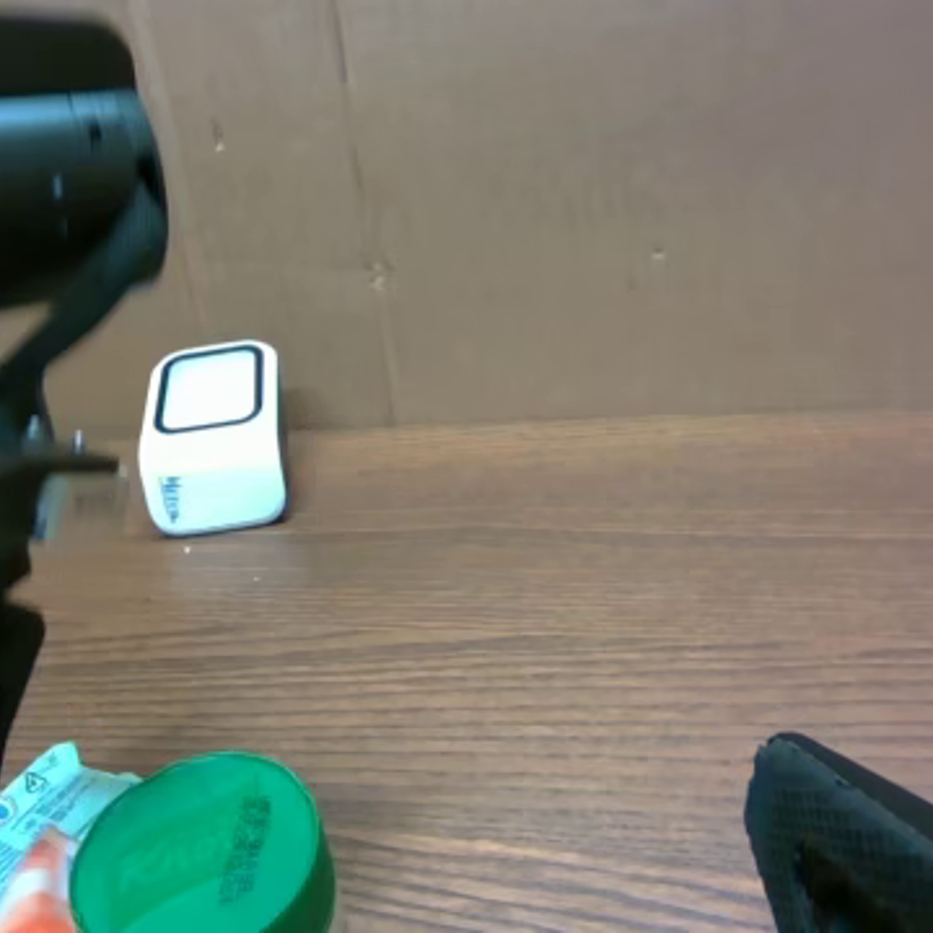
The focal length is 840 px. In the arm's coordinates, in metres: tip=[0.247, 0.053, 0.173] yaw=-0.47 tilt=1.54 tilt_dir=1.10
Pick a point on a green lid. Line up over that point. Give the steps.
Green lid: at (206, 846)
Spot straight below the gripper: below the picture
Error right in the picture: about -0.053 m
Error up in the picture: about 0.080 m
Picture right, in the arm's axes = (cos(yaw), sin(yaw)) = (cos(-0.47), sin(-0.47)) = (0.892, -0.453)
Picture up, in the arm's axes = (-sin(yaw), cos(yaw)) = (0.453, 0.892)
Move = error right * picture right + error up * picture up = -0.053 * (0.892, -0.453) + 0.080 * (0.453, 0.892) = (-0.011, 0.095) m
Target = tip + move = (0.247, 0.053) + (-0.011, 0.095) = (0.236, 0.148) m
Distance to move = sqrt((-0.011)^2 + 0.095^2) = 0.096 m
Already lined up (within 0.02 m)? 0.096 >= 0.02, so no
